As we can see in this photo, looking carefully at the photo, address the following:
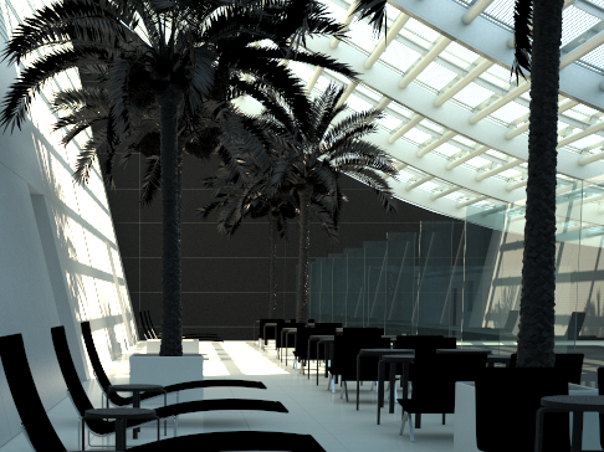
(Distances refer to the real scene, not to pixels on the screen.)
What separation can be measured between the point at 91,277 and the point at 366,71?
8469 millimetres

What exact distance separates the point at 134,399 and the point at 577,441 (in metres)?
4.88

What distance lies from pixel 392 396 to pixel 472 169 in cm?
2140

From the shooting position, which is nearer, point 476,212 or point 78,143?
point 476,212

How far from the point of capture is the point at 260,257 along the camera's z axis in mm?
39893

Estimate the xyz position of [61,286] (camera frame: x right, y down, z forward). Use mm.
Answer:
(-4150, 995, 18659)

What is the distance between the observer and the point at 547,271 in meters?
9.64

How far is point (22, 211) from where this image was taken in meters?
15.5

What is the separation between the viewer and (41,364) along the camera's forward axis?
44.9 feet

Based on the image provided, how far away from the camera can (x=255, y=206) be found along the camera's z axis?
36.4 meters

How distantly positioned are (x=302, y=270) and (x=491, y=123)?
18.8ft

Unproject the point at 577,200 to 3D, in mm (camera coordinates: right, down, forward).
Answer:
(2887, -222, 12152)

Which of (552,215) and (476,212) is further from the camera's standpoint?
(476,212)

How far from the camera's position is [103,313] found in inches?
1011

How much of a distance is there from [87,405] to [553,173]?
178 inches

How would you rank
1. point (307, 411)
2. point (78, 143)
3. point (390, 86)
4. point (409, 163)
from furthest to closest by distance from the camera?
point (409, 163) → point (78, 143) → point (390, 86) → point (307, 411)

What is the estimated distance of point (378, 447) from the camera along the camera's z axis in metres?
10.2

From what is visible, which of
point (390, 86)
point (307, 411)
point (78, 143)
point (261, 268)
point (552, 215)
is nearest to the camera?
point (552, 215)

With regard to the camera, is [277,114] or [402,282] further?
[402,282]

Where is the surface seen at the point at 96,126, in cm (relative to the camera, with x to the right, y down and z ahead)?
(-735, -355, 3961)

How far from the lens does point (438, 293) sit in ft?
58.1

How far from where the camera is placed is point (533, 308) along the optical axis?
9.59 m

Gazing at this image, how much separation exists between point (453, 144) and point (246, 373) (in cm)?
1227
